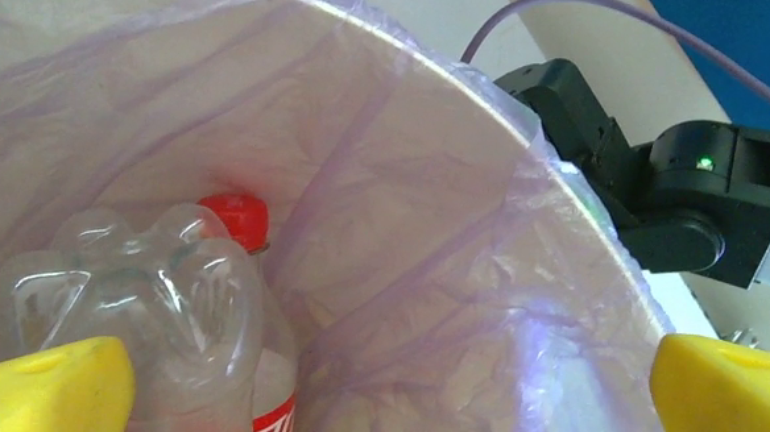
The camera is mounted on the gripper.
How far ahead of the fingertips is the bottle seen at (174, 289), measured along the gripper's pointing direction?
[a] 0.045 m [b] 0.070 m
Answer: [b] 0.070 m
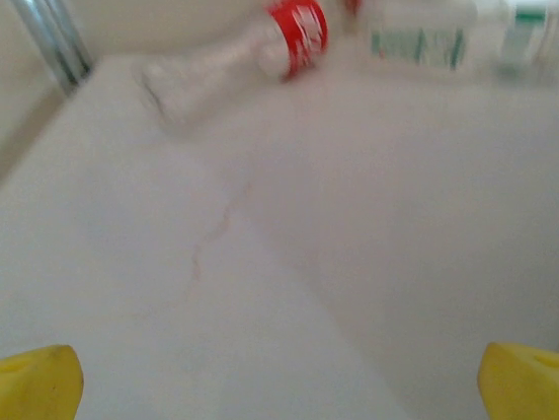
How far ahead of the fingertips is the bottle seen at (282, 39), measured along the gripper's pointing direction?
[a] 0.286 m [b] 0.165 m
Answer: [a] 0.286 m
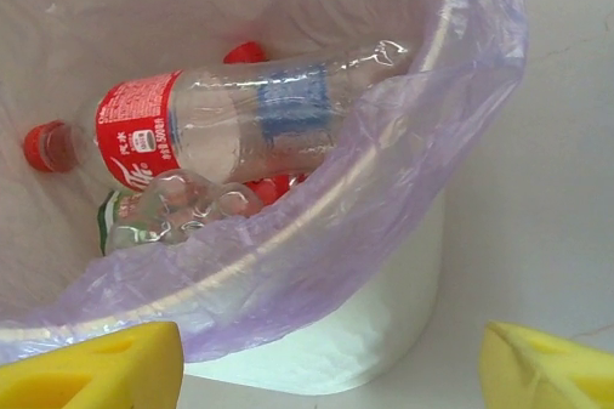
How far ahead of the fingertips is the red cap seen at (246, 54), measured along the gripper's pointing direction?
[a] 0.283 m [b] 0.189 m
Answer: [a] 0.283 m
